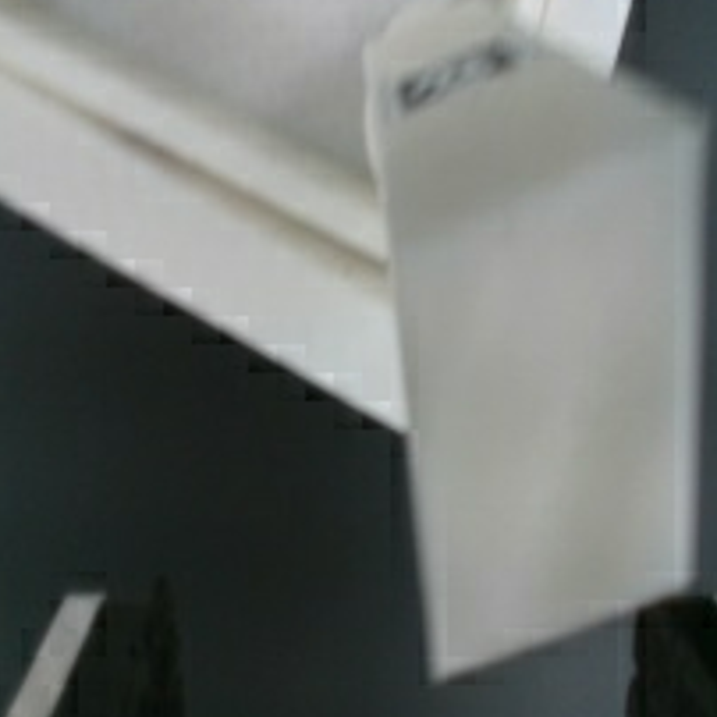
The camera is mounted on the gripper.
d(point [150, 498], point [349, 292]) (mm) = 102
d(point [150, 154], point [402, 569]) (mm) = 125
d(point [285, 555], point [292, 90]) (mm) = 101
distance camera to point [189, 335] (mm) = 205
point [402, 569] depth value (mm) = 220
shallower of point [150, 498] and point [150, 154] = point [150, 154]
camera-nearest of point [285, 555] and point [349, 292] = point [349, 292]
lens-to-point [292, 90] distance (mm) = 182
